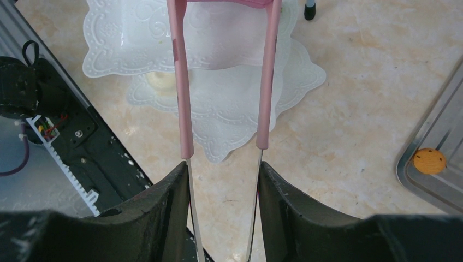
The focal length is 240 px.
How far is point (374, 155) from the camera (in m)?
0.392
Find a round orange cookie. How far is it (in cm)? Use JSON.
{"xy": [428, 158], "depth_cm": 37.2}
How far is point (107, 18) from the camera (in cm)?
18.4
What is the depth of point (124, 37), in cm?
18.6
